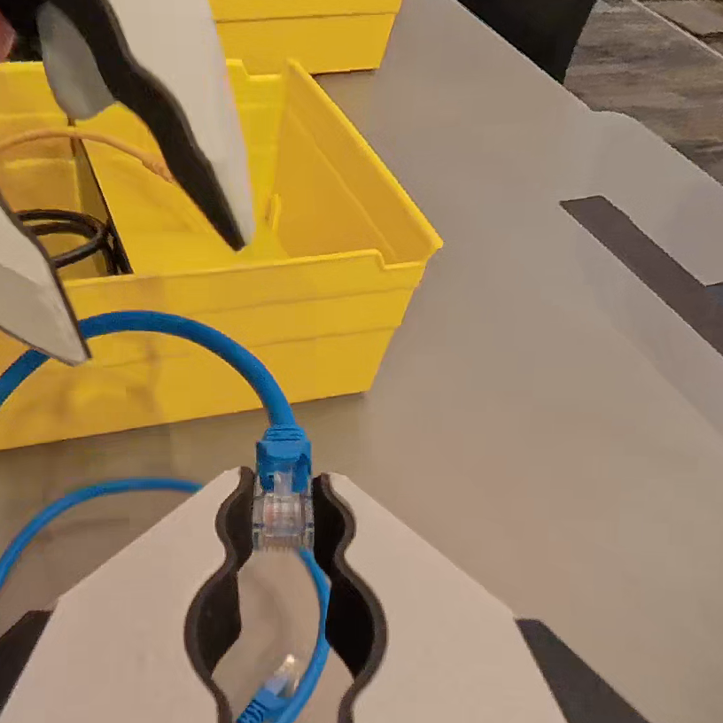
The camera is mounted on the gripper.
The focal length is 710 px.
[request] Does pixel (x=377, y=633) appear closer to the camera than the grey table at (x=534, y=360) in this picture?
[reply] yes
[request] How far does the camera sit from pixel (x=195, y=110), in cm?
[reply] 16.6 centimeters
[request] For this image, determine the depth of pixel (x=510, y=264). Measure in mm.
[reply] 588 millimeters
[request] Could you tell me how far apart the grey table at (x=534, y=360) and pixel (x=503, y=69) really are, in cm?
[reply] 49.2 centimeters
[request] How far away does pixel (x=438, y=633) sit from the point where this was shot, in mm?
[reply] 87 millimeters
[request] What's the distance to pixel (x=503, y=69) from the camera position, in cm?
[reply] 89.4 centimeters
